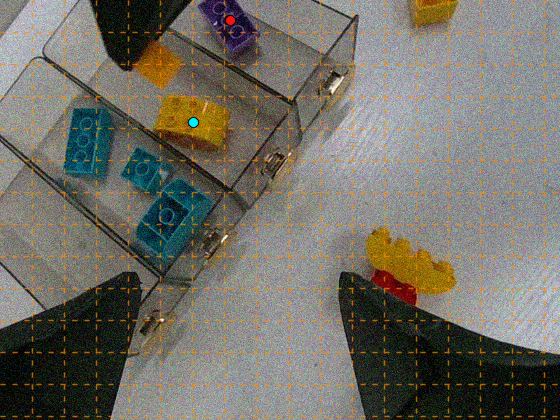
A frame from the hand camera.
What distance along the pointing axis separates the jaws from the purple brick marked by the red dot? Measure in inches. roughly 11.6 inches
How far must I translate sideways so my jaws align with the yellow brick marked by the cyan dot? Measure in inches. left 1.6 inches
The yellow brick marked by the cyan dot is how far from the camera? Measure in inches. roughly 12.2 inches
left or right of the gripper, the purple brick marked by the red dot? left
